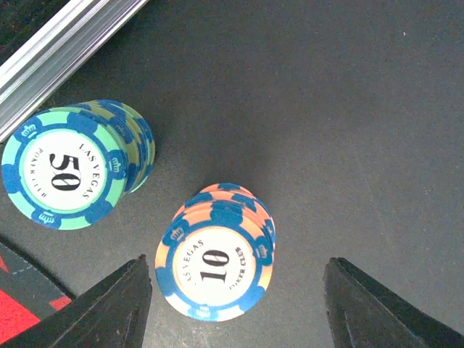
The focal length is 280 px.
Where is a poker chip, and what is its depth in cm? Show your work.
Location: (214, 257)
Opposite edges: (167, 228), (269, 279)
Apparent span = sqrt((269 - 167)**2 + (279 - 228)**2) = 114 px
Physical span ~ 3.9 cm
Depth = focal length * physical span / apparent span = 280 * 3.9 / 114 = 9.6 cm
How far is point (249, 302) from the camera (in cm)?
9.7
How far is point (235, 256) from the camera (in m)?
0.095
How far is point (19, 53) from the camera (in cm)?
9.3
